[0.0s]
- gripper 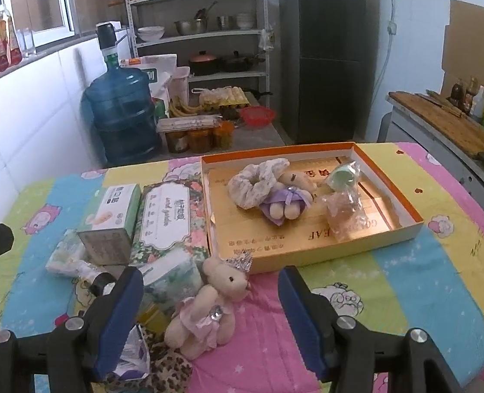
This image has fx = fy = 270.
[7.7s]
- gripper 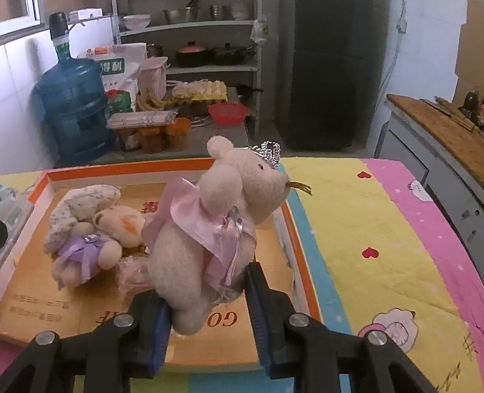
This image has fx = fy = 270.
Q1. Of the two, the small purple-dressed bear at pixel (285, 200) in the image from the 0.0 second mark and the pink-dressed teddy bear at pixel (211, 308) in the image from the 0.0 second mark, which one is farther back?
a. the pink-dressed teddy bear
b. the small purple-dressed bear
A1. b

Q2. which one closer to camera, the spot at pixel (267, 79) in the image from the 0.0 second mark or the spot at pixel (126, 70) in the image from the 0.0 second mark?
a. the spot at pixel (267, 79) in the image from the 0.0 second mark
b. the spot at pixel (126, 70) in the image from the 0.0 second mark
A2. b

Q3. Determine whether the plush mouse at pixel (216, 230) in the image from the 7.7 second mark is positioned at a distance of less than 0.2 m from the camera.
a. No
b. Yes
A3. b

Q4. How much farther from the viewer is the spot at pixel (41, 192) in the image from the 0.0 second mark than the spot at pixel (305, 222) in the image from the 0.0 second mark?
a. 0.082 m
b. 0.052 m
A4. a

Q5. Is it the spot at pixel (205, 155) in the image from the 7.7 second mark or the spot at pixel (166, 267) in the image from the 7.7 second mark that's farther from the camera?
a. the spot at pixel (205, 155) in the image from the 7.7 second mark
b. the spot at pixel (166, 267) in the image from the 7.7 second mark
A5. a

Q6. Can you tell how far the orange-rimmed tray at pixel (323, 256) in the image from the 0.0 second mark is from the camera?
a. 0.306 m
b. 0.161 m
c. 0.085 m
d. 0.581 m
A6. a

